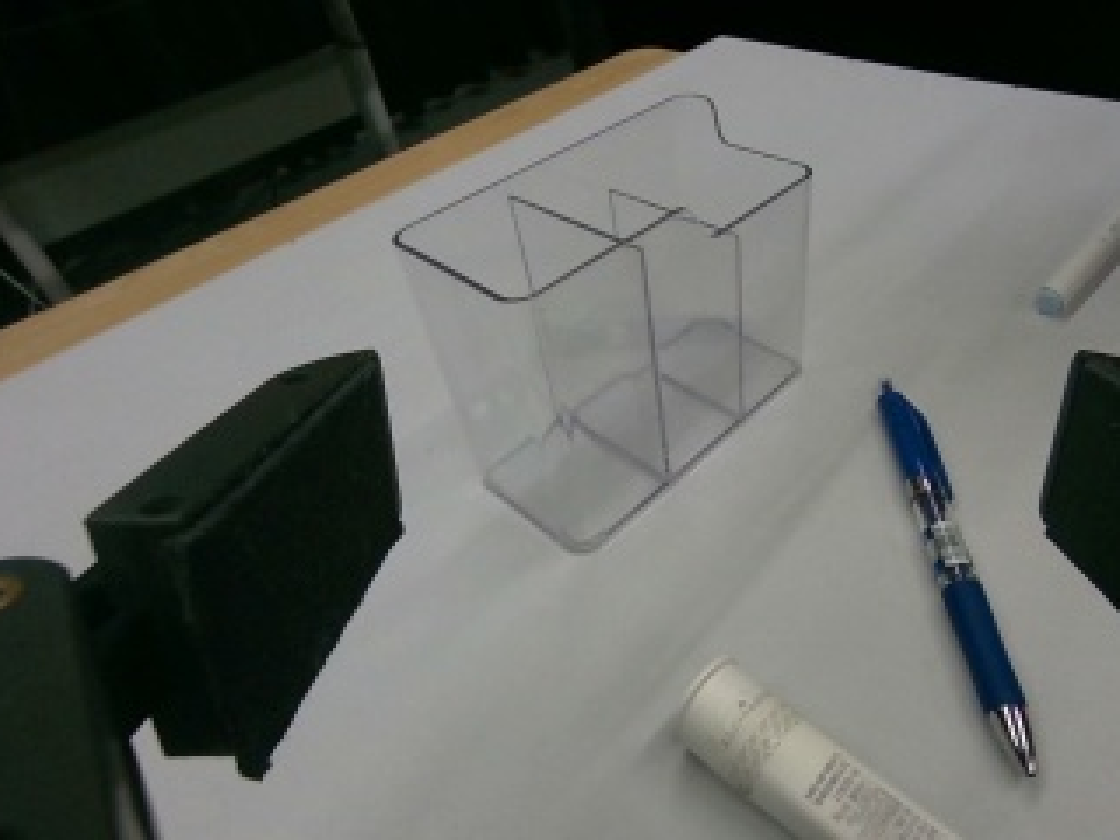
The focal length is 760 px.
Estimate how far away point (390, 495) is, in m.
0.093
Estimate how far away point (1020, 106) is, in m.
0.476
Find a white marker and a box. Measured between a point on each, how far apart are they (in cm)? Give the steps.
White marker: at (1111, 239), depth ~ 34.6 cm
Box: at (617, 390), depth ~ 22.7 cm
Offset across the image ~ 23.1 cm
Depth offset = 34.6 - 22.7 = 11.9 cm
Straight-line distance = sqrt(offset across the image**2 + depth offset**2) = sqrt(23.1**2 + 11.9**2) = 26.0 cm
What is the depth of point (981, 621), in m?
0.211
